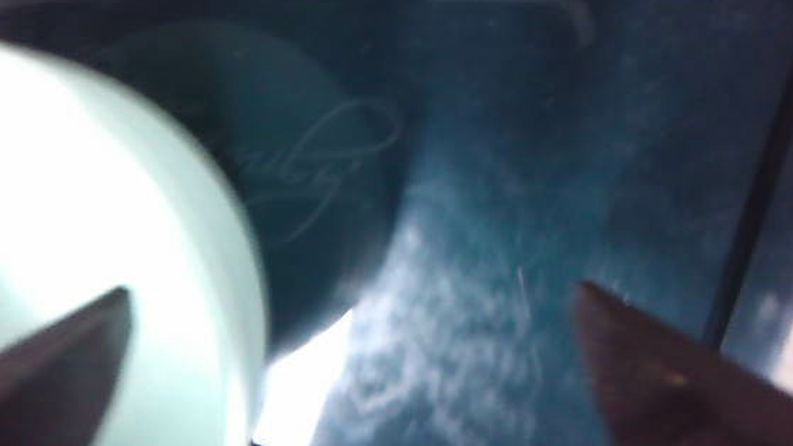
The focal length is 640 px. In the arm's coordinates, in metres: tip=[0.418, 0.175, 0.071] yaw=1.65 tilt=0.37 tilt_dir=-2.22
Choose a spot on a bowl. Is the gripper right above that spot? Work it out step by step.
Bowl: at (57, 238)
Where the gripper would land: (393, 256)
Gap right in the image ≈ -0.081 m
Gap up in the image ≈ 0.001 m
Image right, in the arm's axes = (cos(yaw), sin(yaw)) = (cos(1.65), sin(1.65)) = (-0.079, 0.997)
Image up, in the arm's axes = (-sin(yaw), cos(yaw)) = (-0.997, -0.079)
Move = gap right * image right + gap up * image up = -0.081 * (-0.079, 0.997) + 0.001 * (-0.997, -0.079) = (0.005, -0.081) m
New position = tip + move = (0.418, 0.175) + (0.005, -0.081) = (0.423, 0.094) m
Distance to move = sqrt(0.005^2 + (-0.081)^2) = 0.081 m
Lined up (within 0.02 m)? 0.081 >= 0.02, so no
